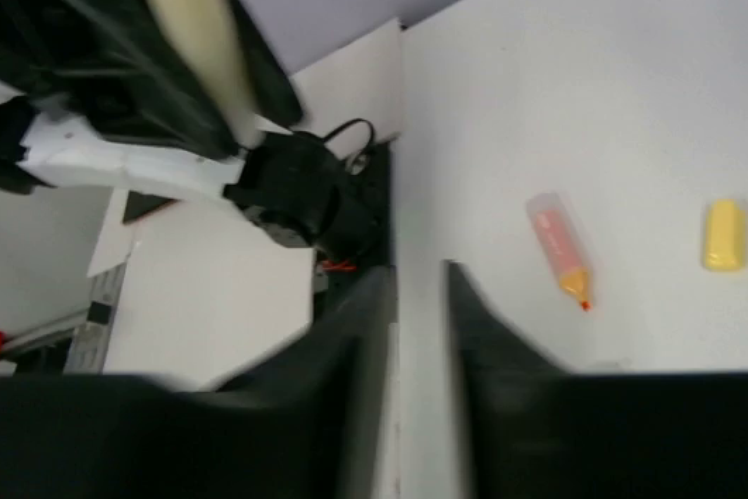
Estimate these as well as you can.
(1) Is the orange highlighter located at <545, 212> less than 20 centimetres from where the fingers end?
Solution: Nope
